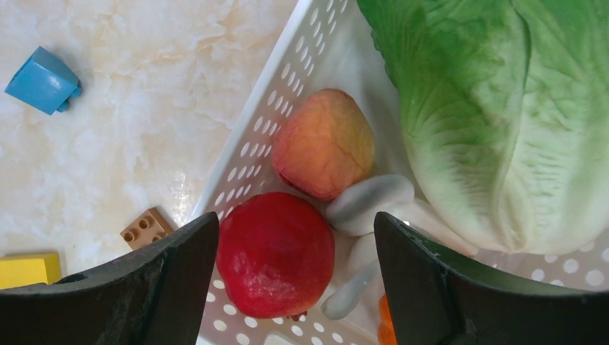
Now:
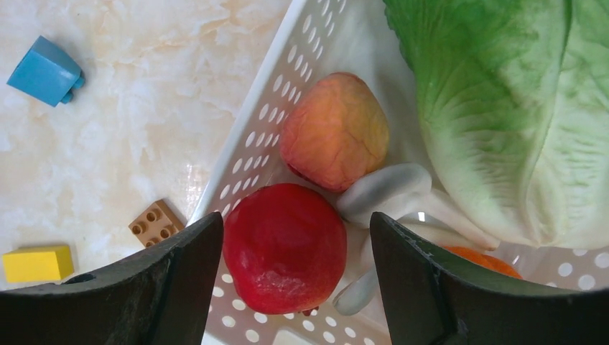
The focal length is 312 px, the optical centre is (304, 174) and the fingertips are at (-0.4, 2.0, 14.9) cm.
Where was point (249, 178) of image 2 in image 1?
[242, 187]
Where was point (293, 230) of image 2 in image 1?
[284, 236]
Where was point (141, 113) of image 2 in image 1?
[136, 123]
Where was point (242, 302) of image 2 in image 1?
[233, 307]
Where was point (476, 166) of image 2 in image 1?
[454, 177]
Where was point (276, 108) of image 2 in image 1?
[269, 120]
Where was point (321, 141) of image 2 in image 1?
[311, 152]
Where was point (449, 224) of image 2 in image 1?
[431, 233]
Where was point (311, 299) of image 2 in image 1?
[300, 303]
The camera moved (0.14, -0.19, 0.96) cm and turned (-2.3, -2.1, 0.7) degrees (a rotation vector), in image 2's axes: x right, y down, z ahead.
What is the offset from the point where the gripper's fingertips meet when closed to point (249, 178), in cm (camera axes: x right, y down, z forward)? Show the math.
In image 1: (242, 187)
Lens distortion: small
Without the rotation = (242, 187) rotated by (2.3, 2.1, -0.7) degrees = (254, 175)
Parallax in x = 254 − 249 = 5 px, too small to triangulate
Depth ≈ 18.1 cm
Right of the camera = (x − centre x) × depth ÷ focal length = (249 − 304) × 18.1 ÷ 312 = -3.2 cm
Down from the camera = (y − centre y) × depth ÷ focal length = (178 − 174) × 18.1 ÷ 312 = 0.2 cm
Offset = (right, down, depth) − fingertips = (-3.2, 0.2, 18.1) − (-0.4, 2.0, 14.9) = (-2.8, -1.8, 3.2) cm
Would the fingertips close on that exact spot? no
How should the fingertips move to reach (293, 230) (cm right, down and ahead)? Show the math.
In image 1: (284, 236)
Lens distortion: small
Without the rotation = (284, 236) rotated by (2.3, 2.1, -0.7) degrees = (296, 223)
Parallax in y = 223 − 230 = -7 px, too small to triangulate
Depth ≈ 15.7 cm
Right of the camera = (x − centre x) × depth ÷ focal length = (293 − 304) × 15.7 ÷ 312 = -0.6 cm
Down from the camera = (y − centre y) × depth ÷ focal length = (230 − 174) × 15.7 ÷ 312 = 2.8 cm
Offset = (right, down, depth) − fingertips = (-0.6, 2.8, 15.7) − (-0.4, 2.0, 14.9) = (-0.2, 0.8, 0.8) cm
Would the fingertips close on that exact spot? maybe
